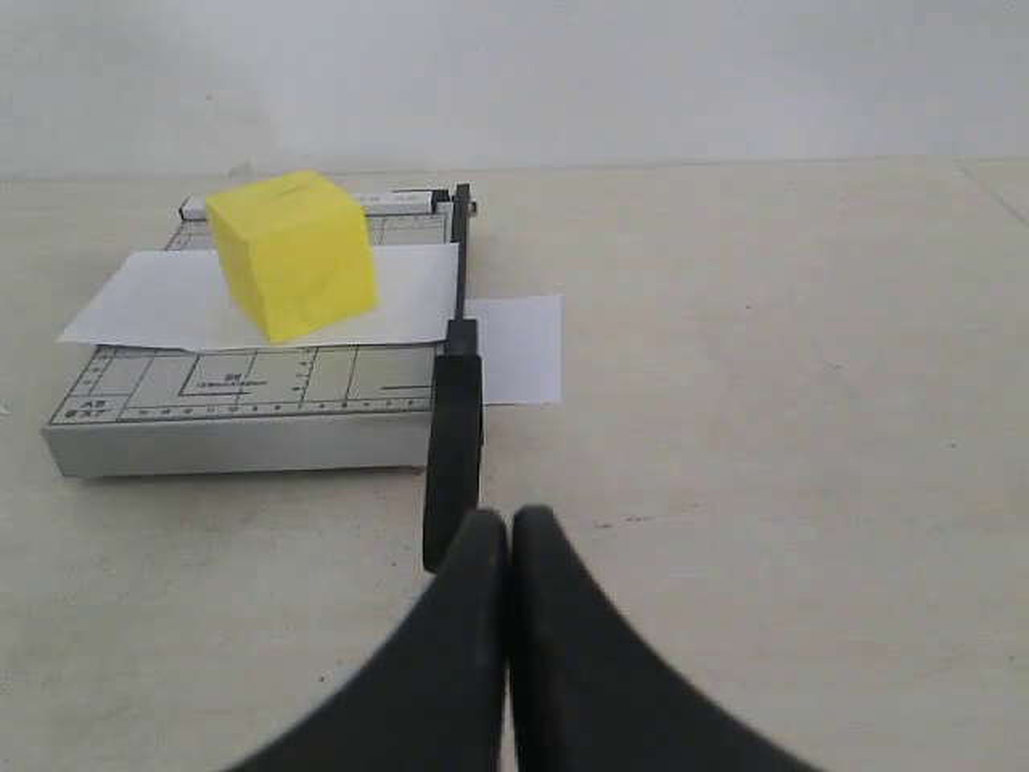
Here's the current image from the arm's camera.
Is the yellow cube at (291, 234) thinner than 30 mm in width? no
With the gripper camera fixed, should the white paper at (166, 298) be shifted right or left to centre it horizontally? right
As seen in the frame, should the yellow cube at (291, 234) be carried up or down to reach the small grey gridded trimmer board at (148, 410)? down
